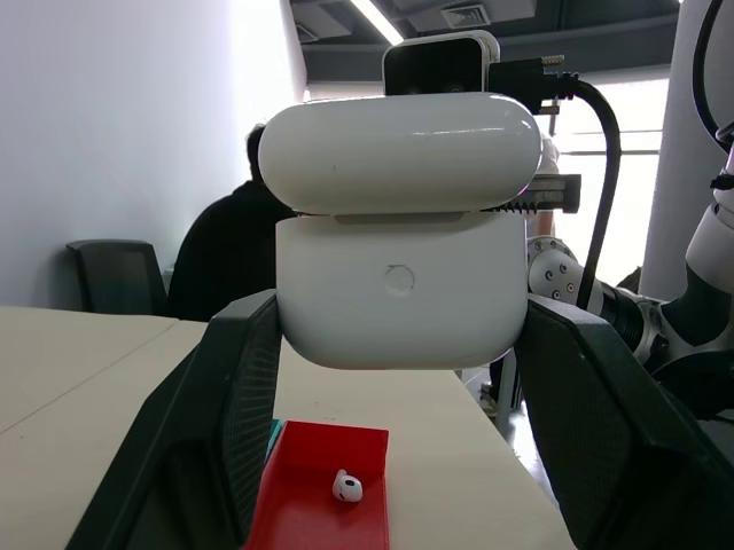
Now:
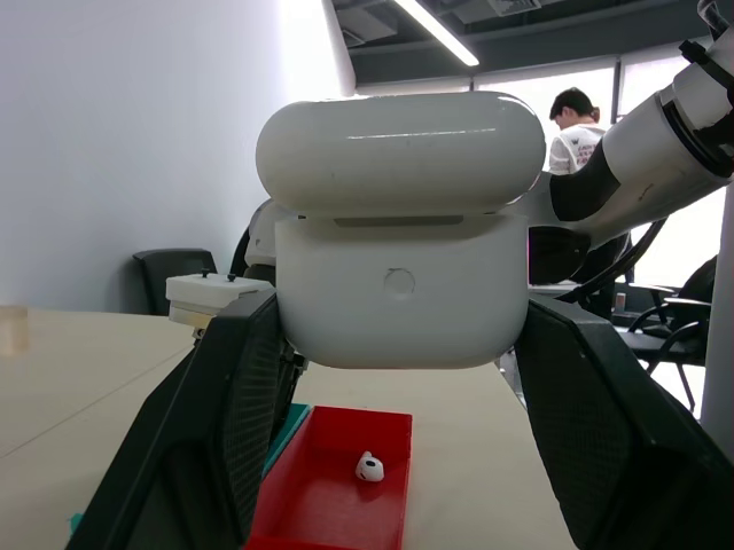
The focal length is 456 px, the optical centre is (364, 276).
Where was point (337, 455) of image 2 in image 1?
[310, 473]
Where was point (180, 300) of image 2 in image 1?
moved
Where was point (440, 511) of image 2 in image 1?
[419, 531]
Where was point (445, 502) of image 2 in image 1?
[422, 521]
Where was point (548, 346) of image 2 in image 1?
on the gripper
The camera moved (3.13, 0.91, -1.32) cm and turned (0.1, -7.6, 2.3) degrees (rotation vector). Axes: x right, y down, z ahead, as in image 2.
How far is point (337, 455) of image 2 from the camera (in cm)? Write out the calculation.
Match in image 1: (310, 473)
Lens distortion: small
With the camera's turn undone = (310, 473) rotated by (-0.1, 7.6, -2.3) degrees = (379, 474)
Disparity in x = 379 − 337 = 42 px
Pixels from centre = 379 − 364 = 15 px
Depth = (focal length × move right − pixels from centre × move ahead) / disparity = (456 × 3.13 − 15 × (-1.32)) / 42 = (1427.28 − (-19.8)) / 42 = 1447.08 / 42 = 34.5 cm
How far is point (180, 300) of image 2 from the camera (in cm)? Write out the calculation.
Match in image 1: it moved, so can't triangulate
Depth by eye ≈ 22.5 cm
